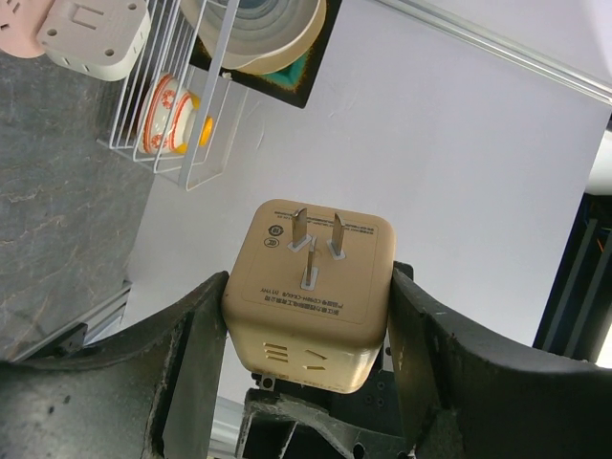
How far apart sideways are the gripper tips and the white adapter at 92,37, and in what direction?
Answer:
0.142 m left
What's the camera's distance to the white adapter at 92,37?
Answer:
Roughly 0.243 m
